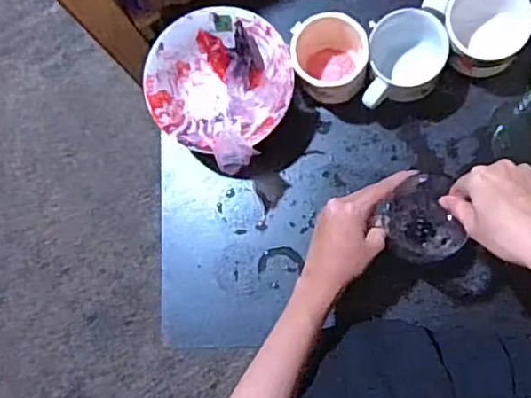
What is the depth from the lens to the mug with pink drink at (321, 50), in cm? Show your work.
Edge pixels: (329, 11), (329, 105)
Real size across the view: about 9.9 cm
Size in the image = 105 - 11 = 94 px
Focal length: about 590 px
Depth = focal length * real size / size in the image = 590 * 9.9 / 94 = 62.1 cm
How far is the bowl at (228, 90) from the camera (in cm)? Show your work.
Edge pixels: (262, 16), (176, 142)
Real size across the view: about 16.2 cm
Size in the image = sqrt((262 - 176)^2 + (142 - 16)^2) = 153 px
Depth = focal length * real size / size in the image = 590 * 16.2 / 153 = 62.5 cm
